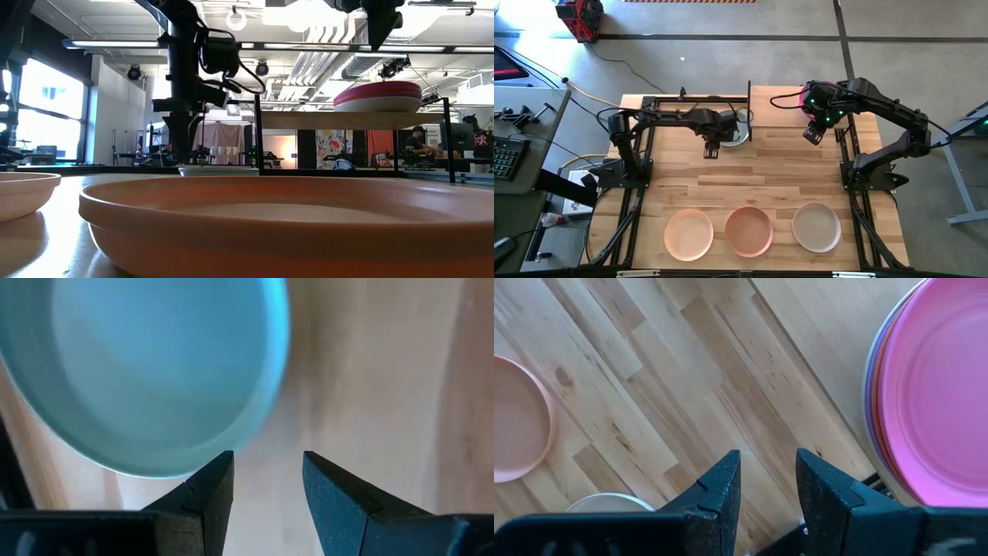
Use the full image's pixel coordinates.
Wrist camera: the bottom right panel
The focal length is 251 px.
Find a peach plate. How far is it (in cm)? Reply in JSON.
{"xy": [516, 421], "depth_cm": 37.5}
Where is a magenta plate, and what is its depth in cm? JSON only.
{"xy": [941, 394], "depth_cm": 18.5}
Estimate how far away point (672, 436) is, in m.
0.38
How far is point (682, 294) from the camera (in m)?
0.35
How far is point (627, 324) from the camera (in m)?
0.36
